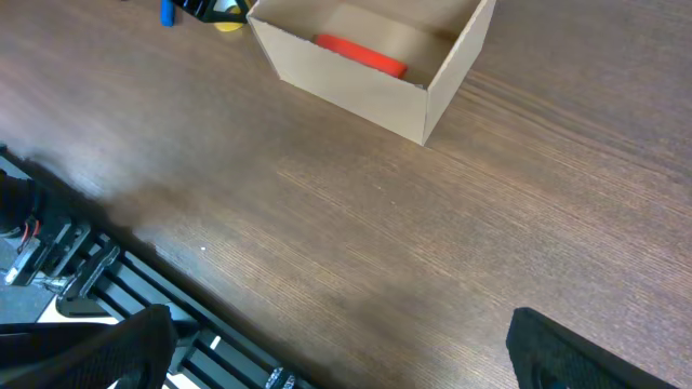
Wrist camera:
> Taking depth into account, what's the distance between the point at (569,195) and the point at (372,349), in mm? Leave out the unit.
235
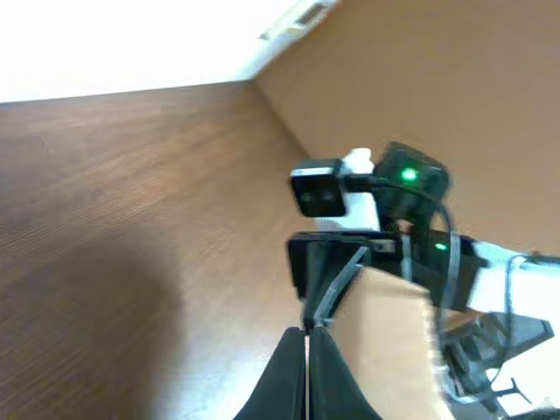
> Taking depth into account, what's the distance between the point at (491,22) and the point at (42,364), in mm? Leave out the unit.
859
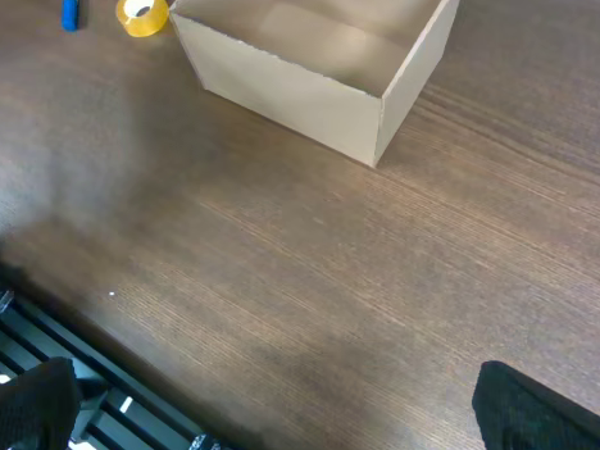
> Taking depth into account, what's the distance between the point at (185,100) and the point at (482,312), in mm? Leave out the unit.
339
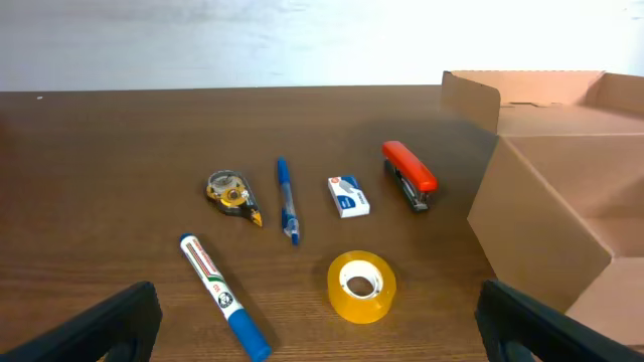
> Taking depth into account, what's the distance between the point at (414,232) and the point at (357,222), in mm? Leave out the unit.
57
